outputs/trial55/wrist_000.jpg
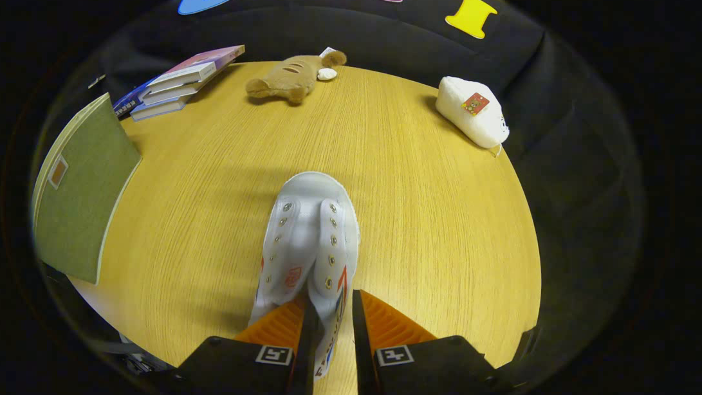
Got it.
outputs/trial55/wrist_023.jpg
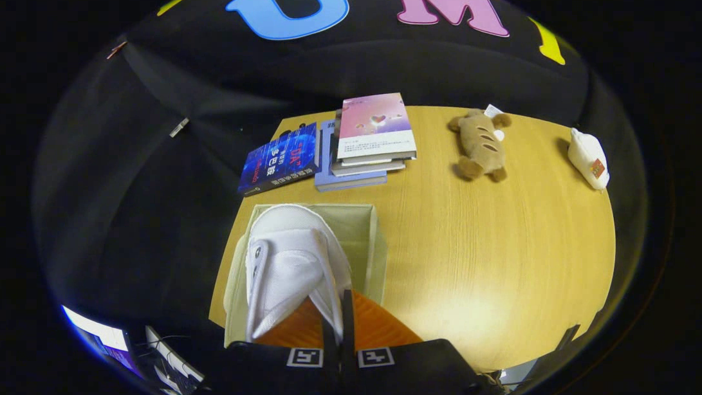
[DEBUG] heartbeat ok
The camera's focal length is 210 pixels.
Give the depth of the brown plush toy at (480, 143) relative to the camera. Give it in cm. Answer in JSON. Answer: {"estimate_cm": 38.7}
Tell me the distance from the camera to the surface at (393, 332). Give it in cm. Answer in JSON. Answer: {"estimate_cm": 7.9}
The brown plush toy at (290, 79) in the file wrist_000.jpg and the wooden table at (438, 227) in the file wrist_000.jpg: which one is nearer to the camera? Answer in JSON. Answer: {"estimate": "wooden table"}
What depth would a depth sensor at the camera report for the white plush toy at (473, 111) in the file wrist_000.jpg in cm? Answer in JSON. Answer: {"estimate_cm": 31.1}
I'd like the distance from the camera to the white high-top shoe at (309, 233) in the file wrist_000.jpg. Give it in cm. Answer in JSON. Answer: {"estimate_cm": 14.9}
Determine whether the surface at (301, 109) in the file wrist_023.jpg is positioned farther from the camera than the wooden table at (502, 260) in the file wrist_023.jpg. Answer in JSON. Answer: {"estimate": true}
